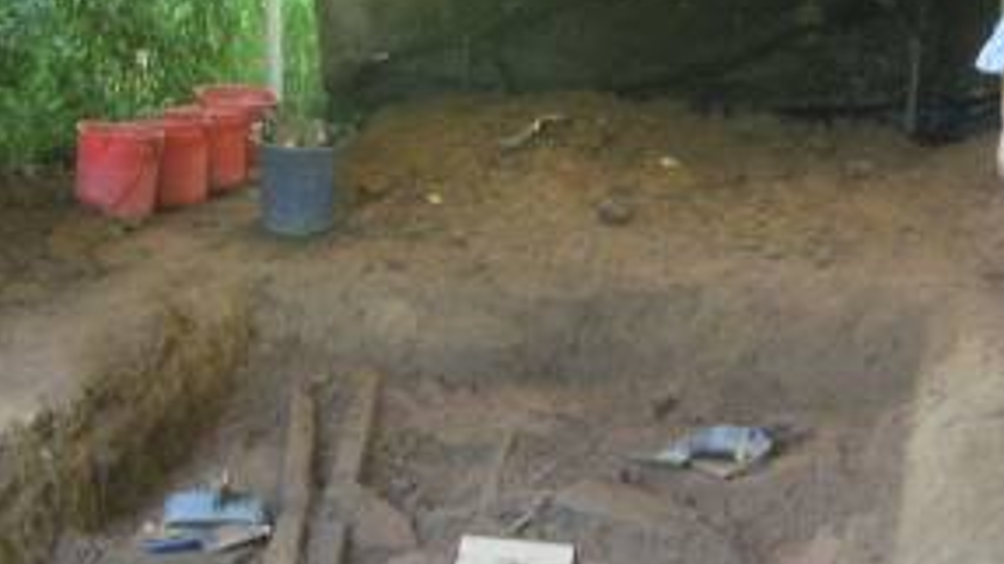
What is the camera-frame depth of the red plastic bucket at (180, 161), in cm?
638.7
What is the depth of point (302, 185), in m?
6.086
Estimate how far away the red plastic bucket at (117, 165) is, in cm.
615.2
